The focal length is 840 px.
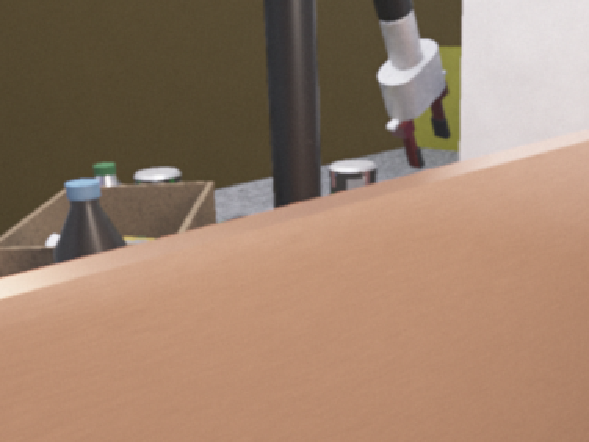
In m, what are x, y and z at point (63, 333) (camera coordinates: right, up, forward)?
(-0.078, -0.037, 0.279)

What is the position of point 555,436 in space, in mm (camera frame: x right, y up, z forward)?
(163, -135, 525)

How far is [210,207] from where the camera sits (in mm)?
1087

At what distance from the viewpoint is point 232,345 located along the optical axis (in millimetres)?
331

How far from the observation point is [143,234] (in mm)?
1140

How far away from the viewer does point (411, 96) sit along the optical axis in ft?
3.616

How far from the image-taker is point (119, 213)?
1.134 meters

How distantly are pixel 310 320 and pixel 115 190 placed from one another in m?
0.810

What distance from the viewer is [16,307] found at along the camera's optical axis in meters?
0.266

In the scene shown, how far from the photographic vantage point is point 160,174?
1.180m

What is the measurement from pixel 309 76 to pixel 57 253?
27.4 centimetres

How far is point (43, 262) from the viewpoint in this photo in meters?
0.845

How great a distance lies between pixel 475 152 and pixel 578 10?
7.94 inches

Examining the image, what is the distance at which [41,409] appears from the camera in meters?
0.277

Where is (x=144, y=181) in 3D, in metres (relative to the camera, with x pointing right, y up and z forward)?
(-0.208, 0.055, 1.175)
